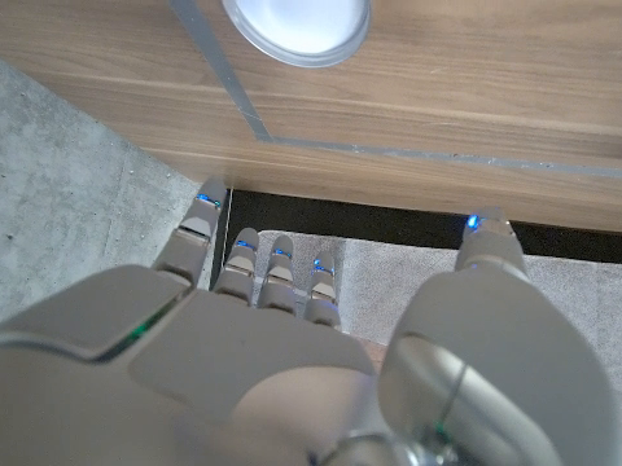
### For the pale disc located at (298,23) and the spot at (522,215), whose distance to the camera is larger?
The spot at (522,215) is farther.

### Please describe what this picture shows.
A grey robotic hand with small blue lights on its fingers reaches towards the edge of a wood-grain surface marked with grey tape, on which a round, pale object is partly visible.

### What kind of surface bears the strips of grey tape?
A wood-grain surface

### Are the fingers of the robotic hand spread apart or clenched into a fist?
Spread apart

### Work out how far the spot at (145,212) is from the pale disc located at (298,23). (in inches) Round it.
I get 17 inches.

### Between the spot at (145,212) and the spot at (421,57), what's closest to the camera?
It's the spot at (421,57).

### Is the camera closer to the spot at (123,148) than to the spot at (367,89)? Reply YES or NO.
NO

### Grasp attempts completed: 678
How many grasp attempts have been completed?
A total of 678 grasp attempts have been completed.

